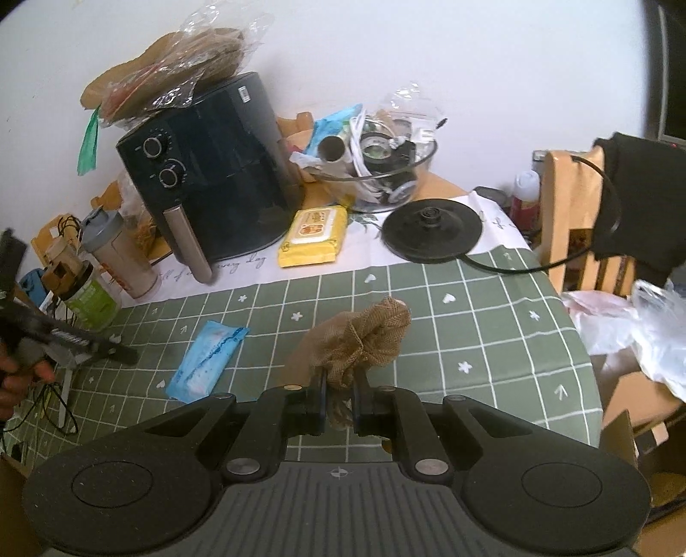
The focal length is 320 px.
> Which way, right or left in the camera's view, would the brown burlap pouch move if kicked on the side turned toward the black air fryer?
right
> If the brown burlap pouch and the black air fryer swapped places, would the brown burlap pouch look smaller to the camera afterward?
yes
> To find the brown burlap pouch in the image after spotting the black air fryer, should I look right or left?
right
> If the camera moved only as far as the yellow wipes pack is away, would it still fall short of the brown burlap pouch?
no
> If the photo is cropped starting at the lower edge, would the brown burlap pouch be removed before the yellow wipes pack?
yes
